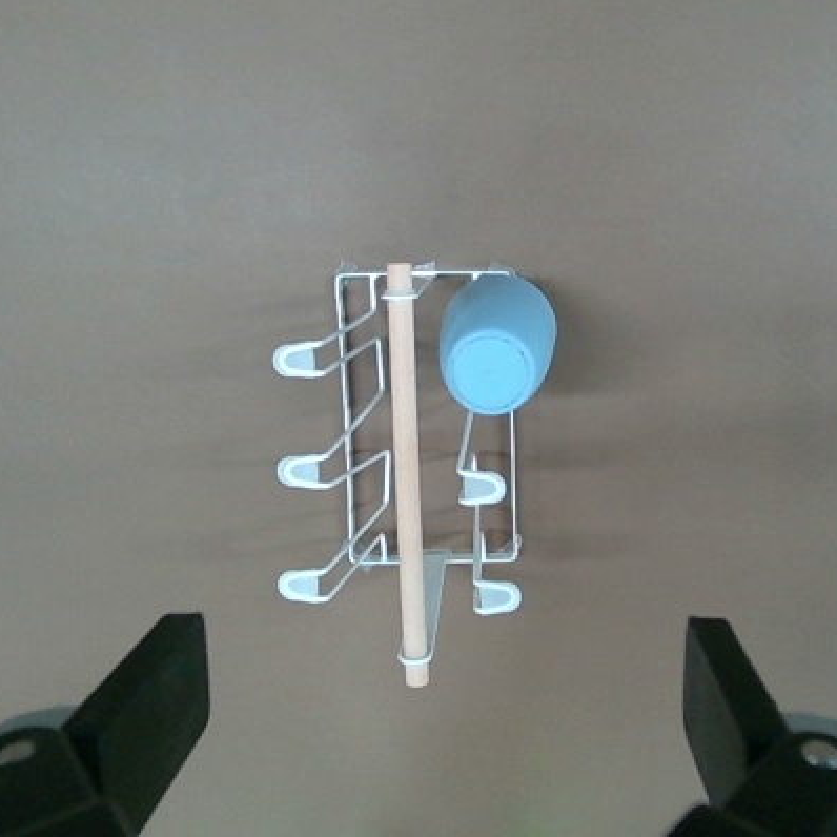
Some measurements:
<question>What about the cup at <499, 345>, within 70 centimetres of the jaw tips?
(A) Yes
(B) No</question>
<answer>A</answer>
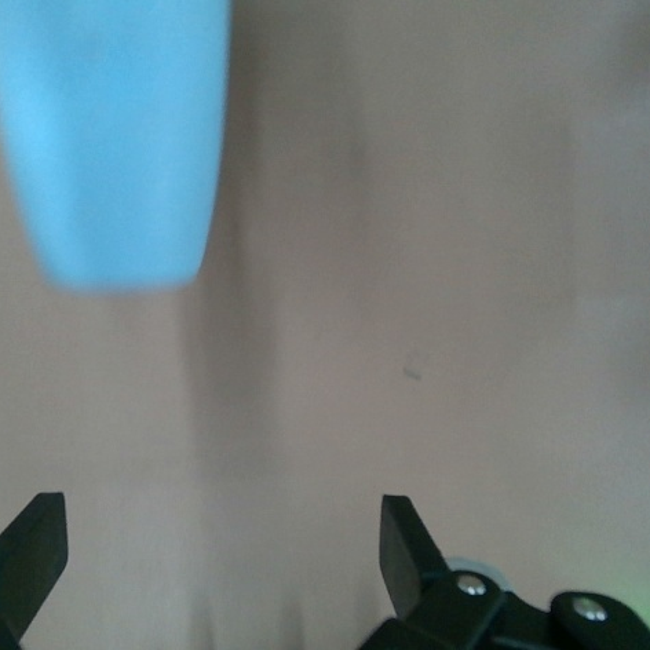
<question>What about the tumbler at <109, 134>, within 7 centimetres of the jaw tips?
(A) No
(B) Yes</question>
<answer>A</answer>
